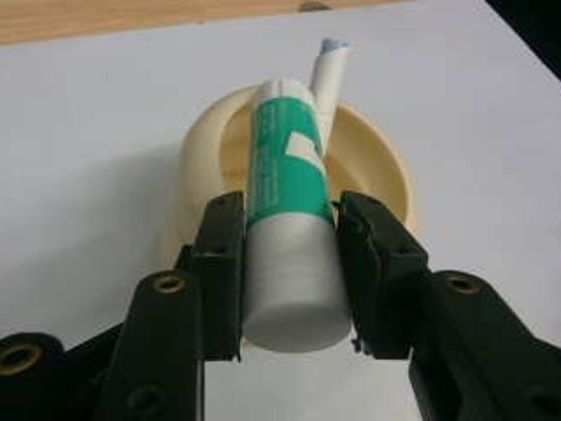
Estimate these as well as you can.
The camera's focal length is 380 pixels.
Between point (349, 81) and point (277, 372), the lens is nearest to point (277, 372).
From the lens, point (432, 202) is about 30 cm away.
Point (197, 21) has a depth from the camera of 33 cm.
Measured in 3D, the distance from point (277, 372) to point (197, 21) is 29 cm.
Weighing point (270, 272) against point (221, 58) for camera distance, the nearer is point (270, 272).
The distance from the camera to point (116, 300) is 19 cm.
